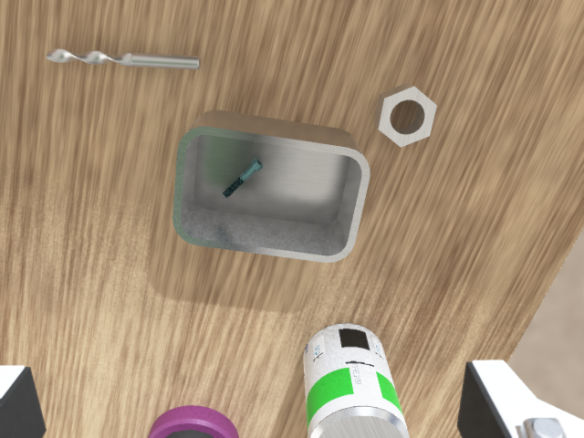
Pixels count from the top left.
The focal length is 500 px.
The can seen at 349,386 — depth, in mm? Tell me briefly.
Roughly 367 mm.
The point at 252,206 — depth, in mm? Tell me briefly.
Roughly 399 mm.
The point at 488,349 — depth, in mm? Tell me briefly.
Roughly 461 mm.
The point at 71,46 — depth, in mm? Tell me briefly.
Roughly 353 mm.
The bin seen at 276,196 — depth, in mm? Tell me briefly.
Roughly 396 mm.
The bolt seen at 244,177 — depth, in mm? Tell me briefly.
Roughly 382 mm.
